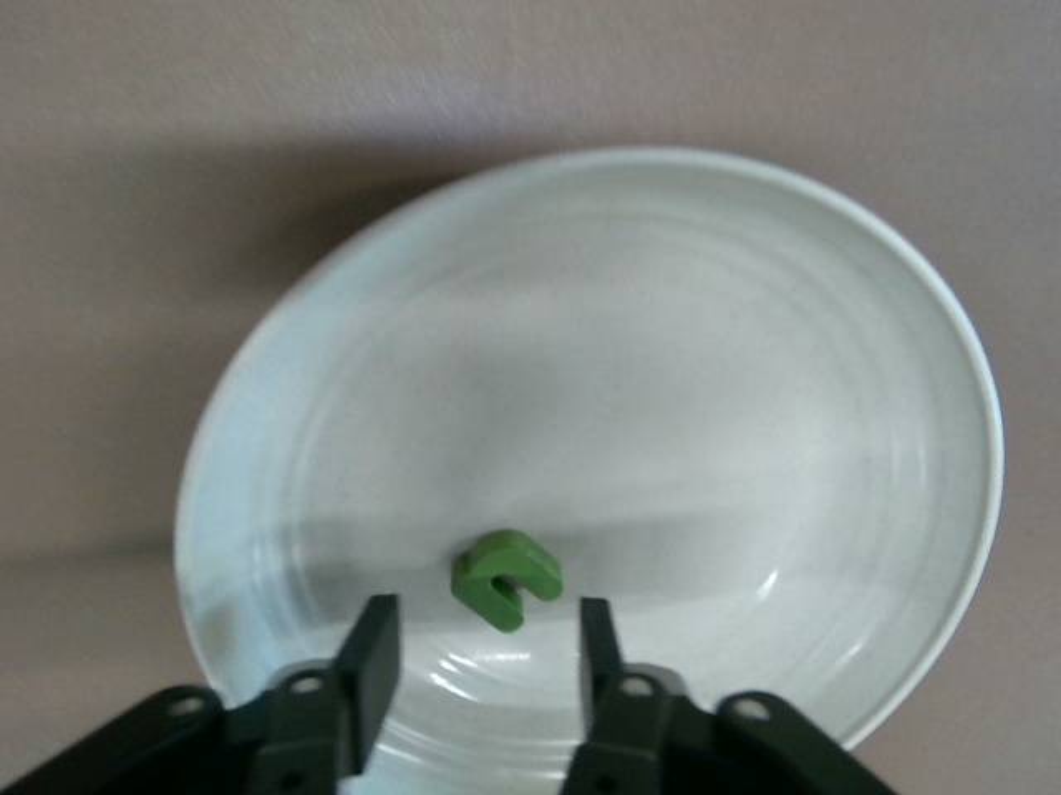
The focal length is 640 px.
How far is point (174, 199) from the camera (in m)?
0.137
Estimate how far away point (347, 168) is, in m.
0.139
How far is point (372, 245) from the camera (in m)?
0.119
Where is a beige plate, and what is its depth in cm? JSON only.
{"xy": [862, 414], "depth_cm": 16.7}
